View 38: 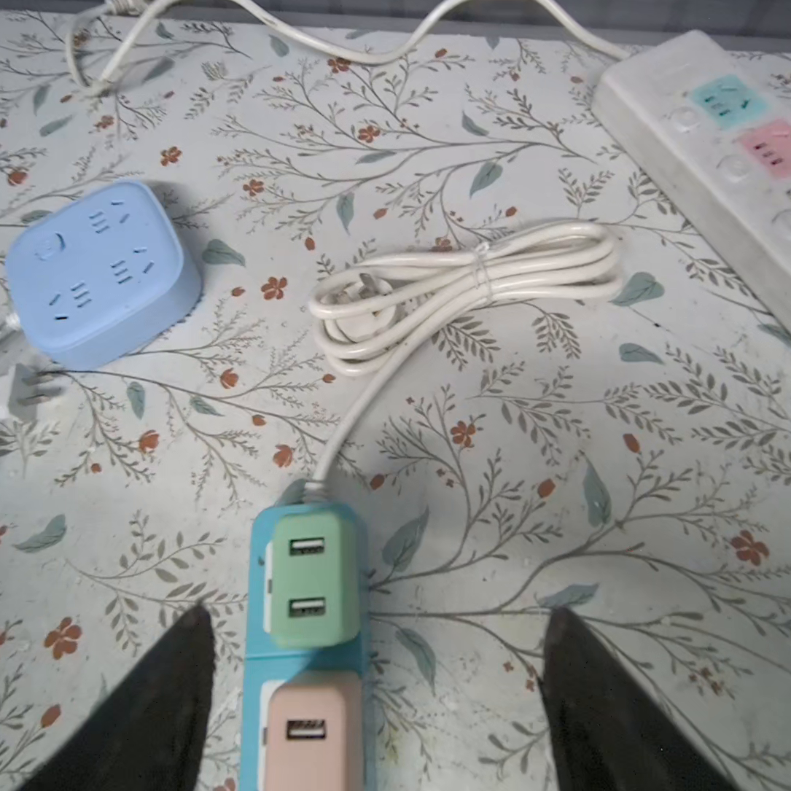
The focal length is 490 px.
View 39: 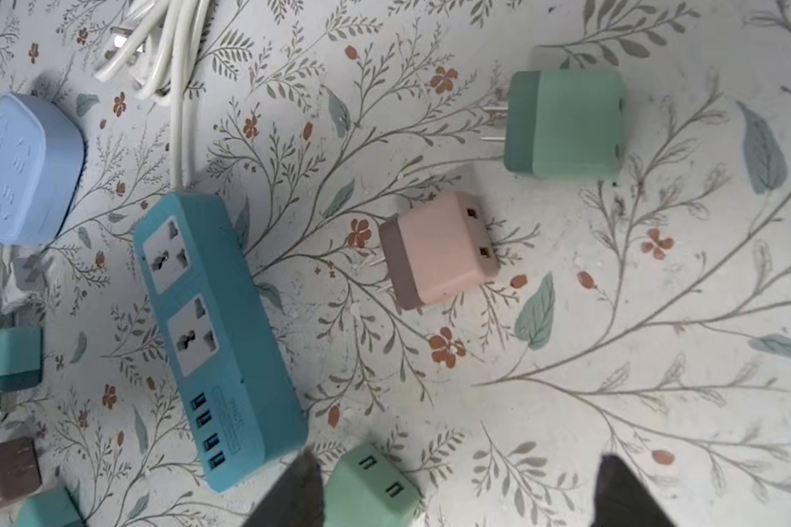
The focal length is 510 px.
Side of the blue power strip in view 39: left.
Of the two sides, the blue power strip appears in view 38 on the left.
